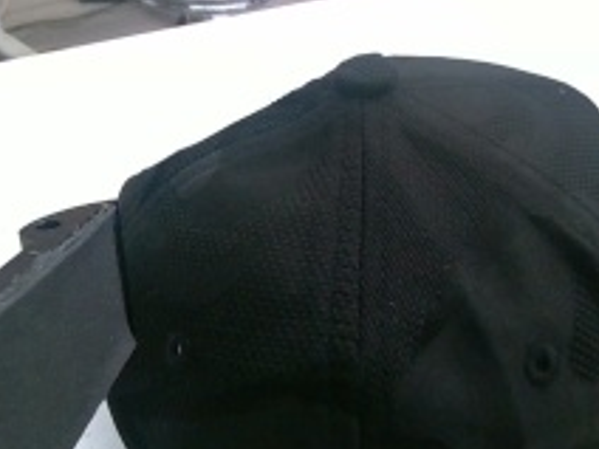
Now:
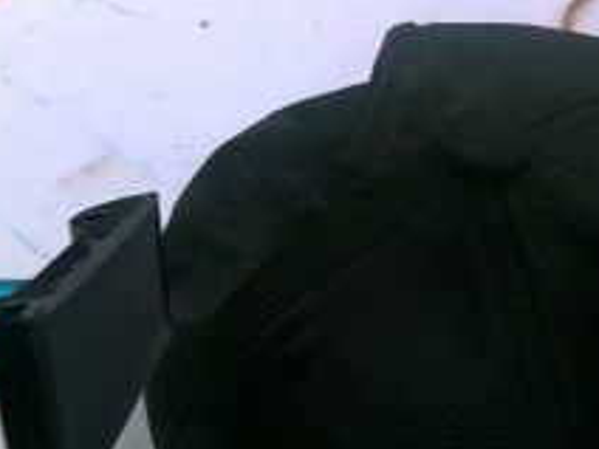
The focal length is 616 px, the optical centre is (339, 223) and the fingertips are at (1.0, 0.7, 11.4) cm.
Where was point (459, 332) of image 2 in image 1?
[307, 177]
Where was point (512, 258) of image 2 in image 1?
[358, 139]
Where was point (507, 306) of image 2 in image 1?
[343, 165]
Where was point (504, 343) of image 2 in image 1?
[333, 188]
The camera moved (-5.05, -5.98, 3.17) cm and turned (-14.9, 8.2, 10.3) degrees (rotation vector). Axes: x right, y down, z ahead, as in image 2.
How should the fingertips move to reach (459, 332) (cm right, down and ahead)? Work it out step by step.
In image 1: (307, 177)
Lens distortion: small
Corrected for the turn = (307, 177) rotated by (14.9, -8.2, -10.3) degrees = (190, 22)
Parallax in y = 22 - 332 = -310 px
Pixels from centre = 22 - 223 = -201 px
Depth = (focal length × move down - pixels from centre × move ahead) / parallax = (616 × (-5.98) - (-201) × 3.17) / (-310) = (-3683.68 - (-637.17)) / (-310) = -3046.51 / (-310) = 9.8 cm
Right of the camera = (x - centre x) × depth / focal length = (459 - 339) × 9.8 / 616 = 1.9 cm
Down from the camera = (y - centre y) × depth / focal length = (332 - 223) × 9.8 / 616 = 1.7 cm
Offset = (right, down, depth) - fingertips = (1.9, 1.7, 9.8) - (1.0, 0.7, 11.4) = (0.9, 1.0, -1.6) cm
Is that point where the fingertips would close? yes
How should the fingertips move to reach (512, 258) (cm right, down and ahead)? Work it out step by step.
In image 1: (358, 139)
Lens distortion: small
Corrected for the turn = (358, 139) rotated by (14.9, -8.2, -10.3) degrees = (236, -29)
Parallax in y = -29 - 258 = -287 px
Pixels from centre = -29 - 223 = -252 px
Depth = (focal length × move down - pixels from centre × move ahead) / parallax = (616 × (-5.98) - (-252) × 3.17) / (-287) = (-3683.68 - (-798.84)) / (-287) = -2884.84 / (-287) = 10.1 cm
Right of the camera = (x - centre x) × depth / focal length = (512 - 339) × 10.1 / 616 = 2.8 cm
Down from the camera = (y - centre y) × depth / focal length = (258 - 223) × 10.1 / 616 = 0.6 cm
Offset = (right, down, depth) - fingertips = (2.8, 0.6, 10.1) - (1.0, 0.7, 11.4) = (1.8, -0.1, -1.3) cm
Is that point where the fingertips would close? yes
